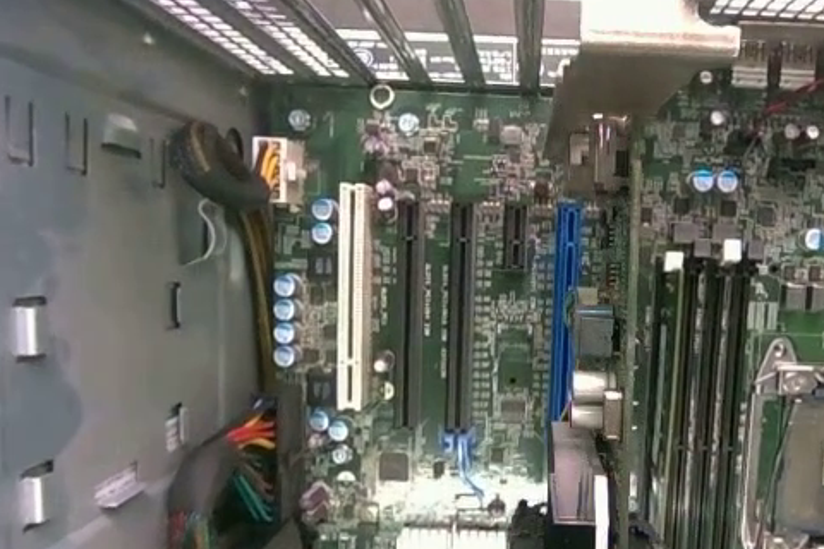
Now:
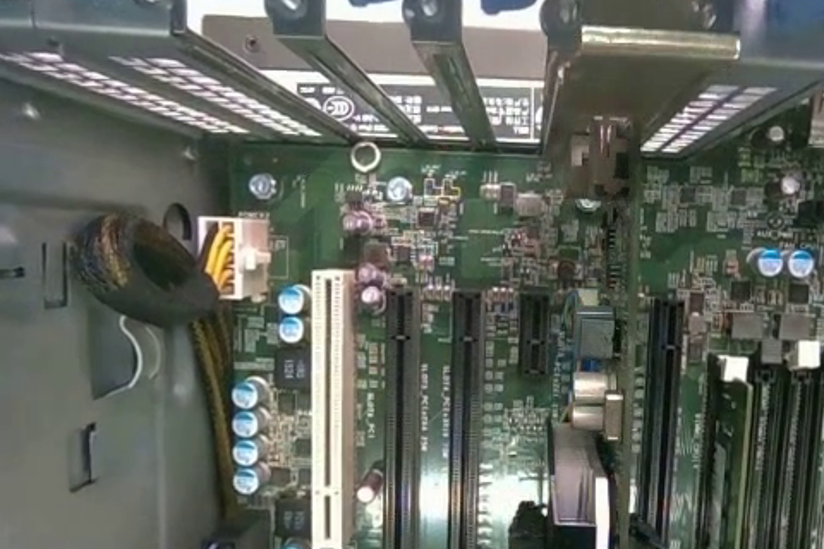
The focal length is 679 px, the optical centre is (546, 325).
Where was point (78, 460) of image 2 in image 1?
[168, 308]
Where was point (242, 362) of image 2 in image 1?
[281, 262]
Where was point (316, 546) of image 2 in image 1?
[341, 406]
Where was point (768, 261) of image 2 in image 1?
[701, 179]
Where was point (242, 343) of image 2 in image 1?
[281, 247]
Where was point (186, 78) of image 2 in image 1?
[263, 14]
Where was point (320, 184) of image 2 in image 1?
[345, 118]
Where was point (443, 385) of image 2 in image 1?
[443, 281]
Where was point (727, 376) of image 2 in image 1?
[667, 268]
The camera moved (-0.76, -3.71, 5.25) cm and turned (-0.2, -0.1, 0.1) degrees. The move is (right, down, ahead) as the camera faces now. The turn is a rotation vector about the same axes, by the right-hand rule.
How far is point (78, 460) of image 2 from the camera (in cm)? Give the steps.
In image 1: (168, 308)
Lens distortion: small
Without the rotation = (168, 308) rotated by (0.2, 0.1, -0.1) degrees = (169, 306)
Parallax in y = 306 − 460 = -154 px
Pixels from centre = 306 − 325 = -19 px
Depth = (focal length × move down − pixels from centre × move ahead) ÷ parallax = (679 × (-3.71) − (-19) × 5.25) ÷ (-154) = (-2519.09 − (-99.75)) ÷ (-154) = -2419.34 ÷ (-154) = 15.7 cm
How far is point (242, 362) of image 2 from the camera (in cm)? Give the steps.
In image 1: (281, 262)
Lens distortion: small
Without the rotation = (281, 262) rotated by (0.2, 0.1, -0.1) degrees = (282, 260)
Parallax in y = 260 − 362 = -102 px
Pixels from centre = 260 − 325 = -65 px
Depth = (focal length × move down − pixels from centre × move ahead) ÷ parallax = (679 × (-3.71) − (-65) × 5.25) ÷ (-102) = (-2519.09 − (-341.25)) ÷ (-102) = -2177.84 ÷ (-102) = 21.4 cm
